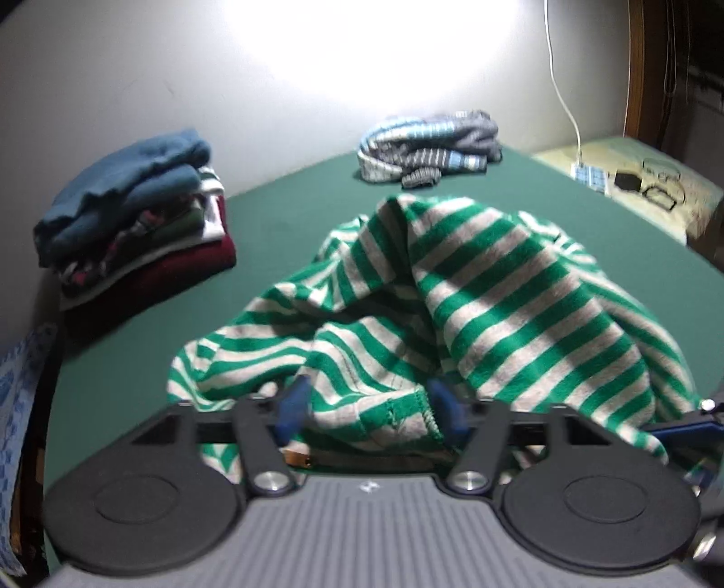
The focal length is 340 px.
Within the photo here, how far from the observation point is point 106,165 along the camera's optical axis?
30.7cm

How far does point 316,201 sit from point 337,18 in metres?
0.35

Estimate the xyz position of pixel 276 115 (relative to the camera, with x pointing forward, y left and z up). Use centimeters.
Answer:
(49.6, 16.4, 31.7)

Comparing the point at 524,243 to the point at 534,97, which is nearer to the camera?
the point at 524,243

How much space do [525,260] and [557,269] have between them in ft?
0.06

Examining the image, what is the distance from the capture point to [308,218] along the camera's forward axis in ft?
1.40

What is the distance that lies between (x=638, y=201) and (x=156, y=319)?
943 millimetres

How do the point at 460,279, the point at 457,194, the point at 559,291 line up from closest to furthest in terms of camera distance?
the point at 559,291 → the point at 460,279 → the point at 457,194

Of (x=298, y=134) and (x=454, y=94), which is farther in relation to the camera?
(x=454, y=94)

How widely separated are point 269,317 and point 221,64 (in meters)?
0.46

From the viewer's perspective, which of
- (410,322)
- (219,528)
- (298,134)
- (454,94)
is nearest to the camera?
(219,528)

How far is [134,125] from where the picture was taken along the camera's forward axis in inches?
15.12

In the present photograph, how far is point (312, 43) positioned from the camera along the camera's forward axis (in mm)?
440

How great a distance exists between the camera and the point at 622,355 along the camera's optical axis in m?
0.14

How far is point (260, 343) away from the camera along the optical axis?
222 millimetres

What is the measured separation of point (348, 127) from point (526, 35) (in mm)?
531

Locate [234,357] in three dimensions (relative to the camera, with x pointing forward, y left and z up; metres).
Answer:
(0.215, 0.095, -0.038)

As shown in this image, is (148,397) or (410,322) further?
(148,397)

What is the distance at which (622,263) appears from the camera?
28.5 centimetres

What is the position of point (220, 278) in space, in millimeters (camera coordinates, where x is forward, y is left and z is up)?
(363, 176, 26)

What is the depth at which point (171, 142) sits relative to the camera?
0.32 metres

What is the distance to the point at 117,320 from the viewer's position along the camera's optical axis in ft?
1.09

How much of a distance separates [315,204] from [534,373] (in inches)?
15.01
